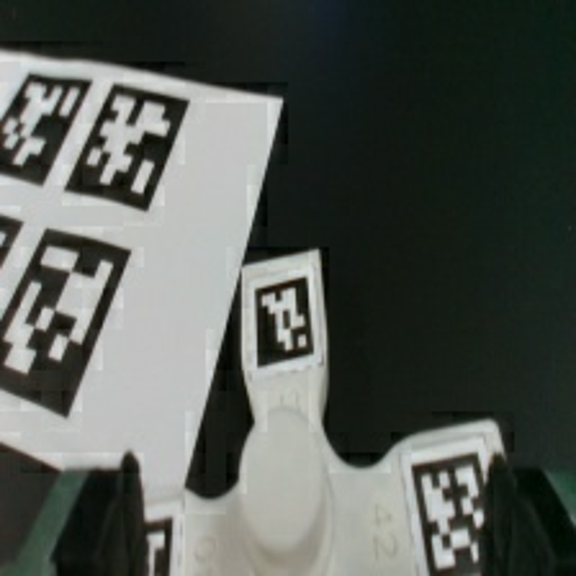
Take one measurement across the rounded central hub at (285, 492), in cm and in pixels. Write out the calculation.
True size ≈ 2.0 cm
Edges: (243, 492), (327, 492)
Size in pixels = 327 − 243 = 84 px
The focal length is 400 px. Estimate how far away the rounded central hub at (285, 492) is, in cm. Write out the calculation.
Depth = focal length × true size / size in pixels = 400 × 2.0 / 84 = 9.5 cm
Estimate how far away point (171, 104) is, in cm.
22.0
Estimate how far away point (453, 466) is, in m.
0.12
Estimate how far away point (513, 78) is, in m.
0.20
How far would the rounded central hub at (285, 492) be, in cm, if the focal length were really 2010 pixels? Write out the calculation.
Depth = focal length × true size / size in pixels = 2010 × 2.0 / 84 = 47.9 cm
